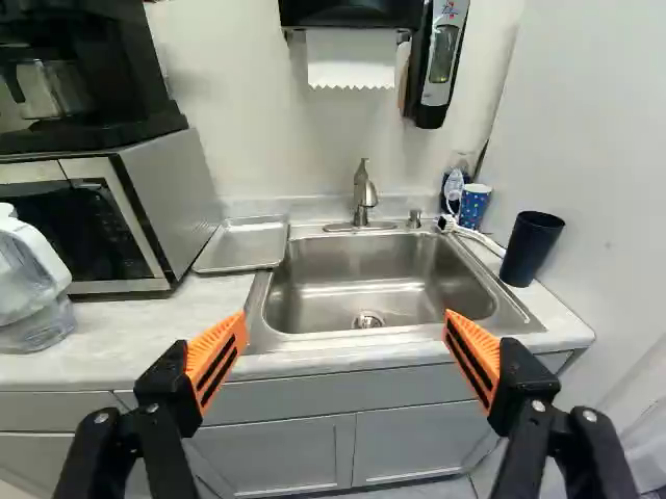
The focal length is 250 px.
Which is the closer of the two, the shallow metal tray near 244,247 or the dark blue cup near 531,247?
The dark blue cup is in front.

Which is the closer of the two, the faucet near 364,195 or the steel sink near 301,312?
The faucet is in front.

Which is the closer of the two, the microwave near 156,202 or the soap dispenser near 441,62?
The microwave is in front.

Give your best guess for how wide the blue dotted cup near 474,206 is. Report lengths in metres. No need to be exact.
My estimate is 0.08 m.

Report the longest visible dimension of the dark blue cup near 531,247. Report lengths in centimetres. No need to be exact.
18 cm end to end.

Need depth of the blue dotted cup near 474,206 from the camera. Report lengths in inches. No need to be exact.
31 in.

